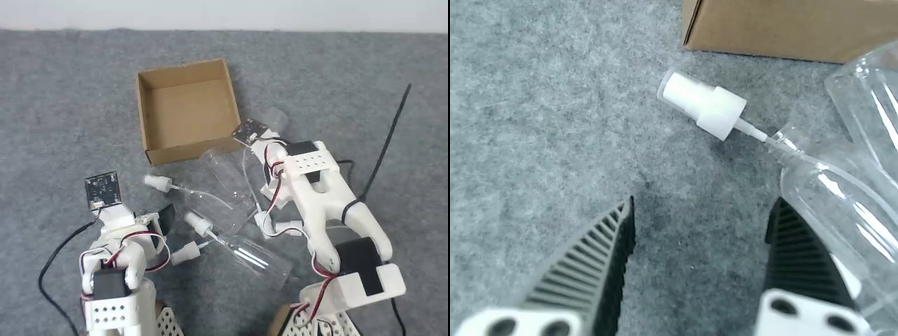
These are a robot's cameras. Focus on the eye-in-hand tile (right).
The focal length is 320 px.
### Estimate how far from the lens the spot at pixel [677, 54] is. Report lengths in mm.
158

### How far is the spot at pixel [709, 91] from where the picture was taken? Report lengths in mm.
141

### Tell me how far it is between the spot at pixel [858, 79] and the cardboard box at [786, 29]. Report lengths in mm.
54

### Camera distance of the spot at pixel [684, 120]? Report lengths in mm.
153

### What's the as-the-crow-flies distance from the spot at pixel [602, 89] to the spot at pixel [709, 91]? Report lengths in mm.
52

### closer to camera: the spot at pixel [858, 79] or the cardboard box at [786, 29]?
cardboard box at [786, 29]

